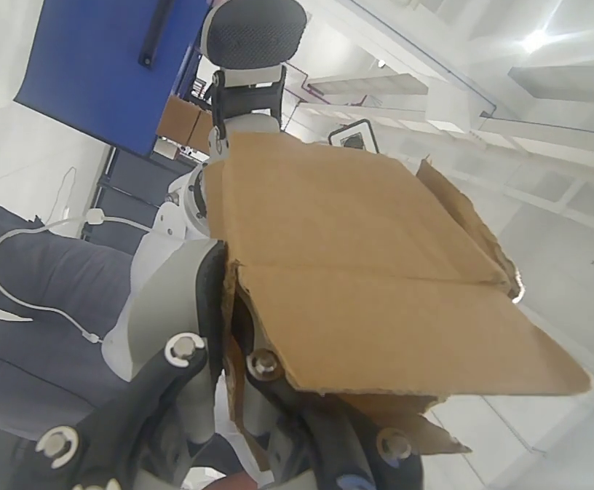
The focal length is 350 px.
<question>Less than 0.4 m from the camera: is that where the surface at (12, 265) is? Reply YES or NO.</question>
<answer>NO.</answer>
<question>Less than 2.3 m between the lens and the surface at (586, 9)? Reply YES or NO.</question>
<answer>NO.</answer>
<question>Tell me the distance between the camera and the surface at (580, 209). Tell me briefly.</question>
<answer>The surface at (580, 209) sits about 5.030 m away.</answer>
<question>How much farther off is the surface at (4, 12) than the surface at (351, 174)? Tell me briefly.</question>
<answer>My estimate is 0.189 m.</answer>
